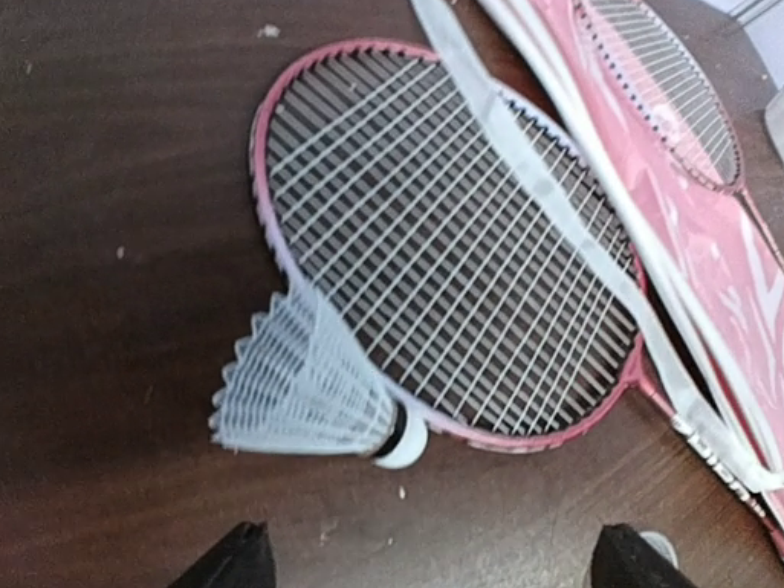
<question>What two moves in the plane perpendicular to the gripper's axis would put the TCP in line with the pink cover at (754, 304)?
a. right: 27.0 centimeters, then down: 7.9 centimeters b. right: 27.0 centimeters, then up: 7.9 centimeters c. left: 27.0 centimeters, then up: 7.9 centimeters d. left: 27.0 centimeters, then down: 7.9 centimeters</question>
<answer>a</answer>
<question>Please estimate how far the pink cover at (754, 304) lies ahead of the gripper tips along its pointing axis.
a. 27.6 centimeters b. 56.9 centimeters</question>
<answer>a</answer>
